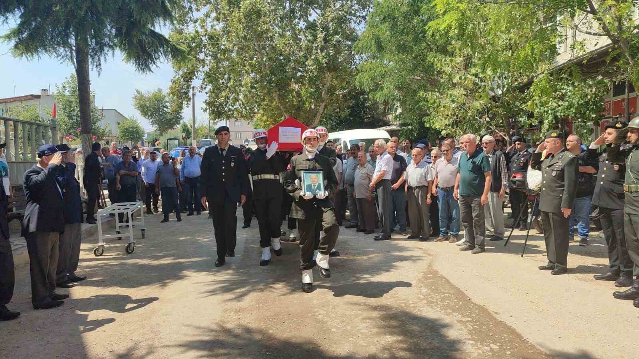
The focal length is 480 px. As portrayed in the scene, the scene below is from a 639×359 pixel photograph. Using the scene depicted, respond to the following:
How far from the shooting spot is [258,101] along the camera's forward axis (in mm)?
29781

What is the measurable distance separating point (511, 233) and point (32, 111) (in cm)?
5016

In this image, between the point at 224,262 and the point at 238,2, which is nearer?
the point at 224,262

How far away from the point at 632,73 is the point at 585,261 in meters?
3.02

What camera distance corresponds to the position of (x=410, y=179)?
9.08m

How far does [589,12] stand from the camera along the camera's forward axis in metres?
7.75

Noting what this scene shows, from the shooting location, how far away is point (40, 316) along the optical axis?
5.22 m

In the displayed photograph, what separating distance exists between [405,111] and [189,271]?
19.0 m

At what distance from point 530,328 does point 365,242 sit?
14.8 feet

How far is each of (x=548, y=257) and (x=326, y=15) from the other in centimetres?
2526

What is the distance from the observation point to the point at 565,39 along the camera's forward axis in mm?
8531

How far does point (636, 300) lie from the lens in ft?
16.8

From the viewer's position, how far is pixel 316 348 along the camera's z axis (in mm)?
4125

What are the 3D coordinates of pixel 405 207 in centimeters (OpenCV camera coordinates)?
(183, 59, 1023)

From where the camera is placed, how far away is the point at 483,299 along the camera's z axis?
212 inches

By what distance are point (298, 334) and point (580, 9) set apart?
21.6ft

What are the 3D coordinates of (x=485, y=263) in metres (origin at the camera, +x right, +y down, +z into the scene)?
(2.43, 1.24, 7.03)

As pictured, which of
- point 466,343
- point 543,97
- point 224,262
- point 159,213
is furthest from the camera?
point 159,213

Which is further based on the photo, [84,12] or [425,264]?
[84,12]

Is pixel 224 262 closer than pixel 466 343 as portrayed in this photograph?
No

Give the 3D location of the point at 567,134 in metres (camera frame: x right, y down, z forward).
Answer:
(8.09, -1.48, 15.66)

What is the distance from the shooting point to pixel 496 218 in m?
8.91

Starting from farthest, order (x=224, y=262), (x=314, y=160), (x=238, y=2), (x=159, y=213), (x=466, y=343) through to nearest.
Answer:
(x=238, y=2)
(x=159, y=213)
(x=224, y=262)
(x=314, y=160)
(x=466, y=343)
